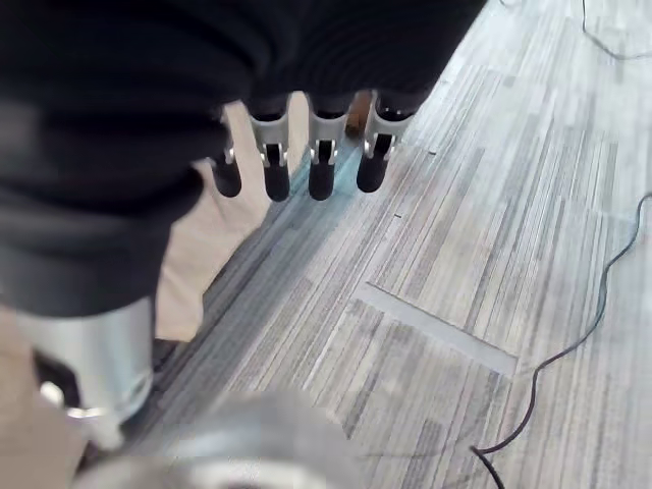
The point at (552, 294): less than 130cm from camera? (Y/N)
Y
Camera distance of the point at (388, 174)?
It's about 82.8cm away.
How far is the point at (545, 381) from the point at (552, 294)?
approx 18.4cm
